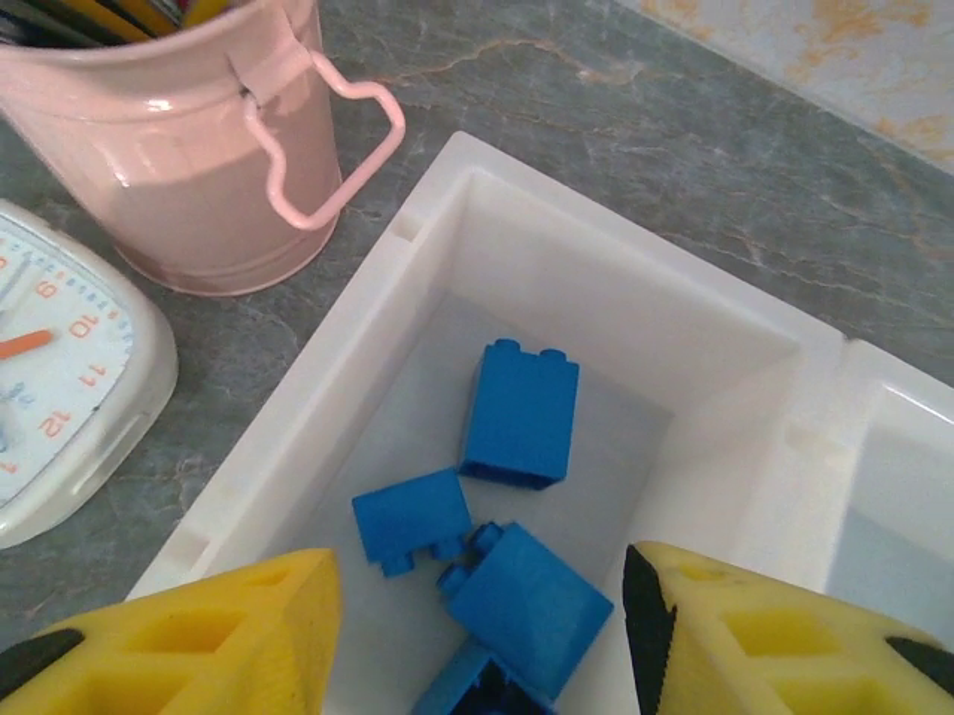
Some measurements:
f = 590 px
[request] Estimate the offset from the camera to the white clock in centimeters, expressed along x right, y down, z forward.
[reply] (-11.5, -0.3, 17.5)
